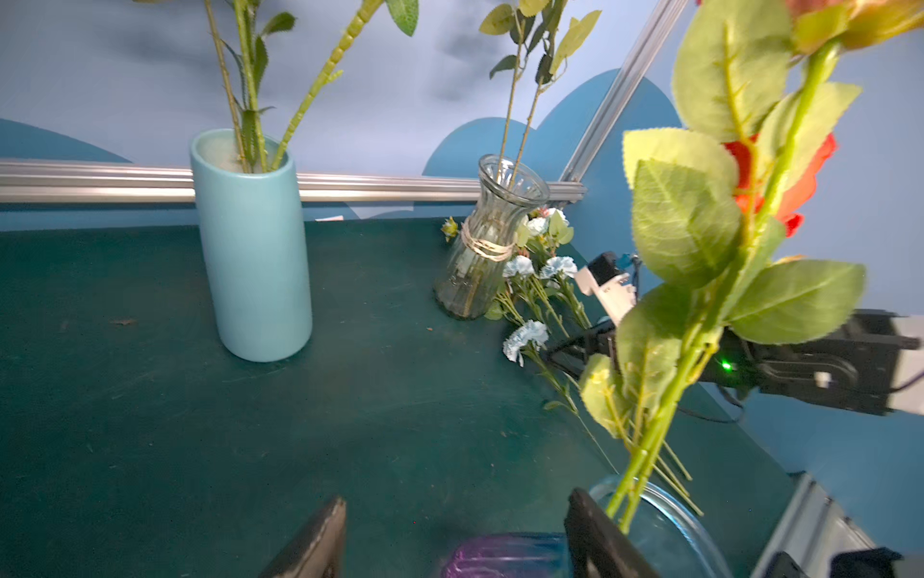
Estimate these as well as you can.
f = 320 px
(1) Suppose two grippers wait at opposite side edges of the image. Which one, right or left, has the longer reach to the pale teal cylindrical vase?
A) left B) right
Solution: B
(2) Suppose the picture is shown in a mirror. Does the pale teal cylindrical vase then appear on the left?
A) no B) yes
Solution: A
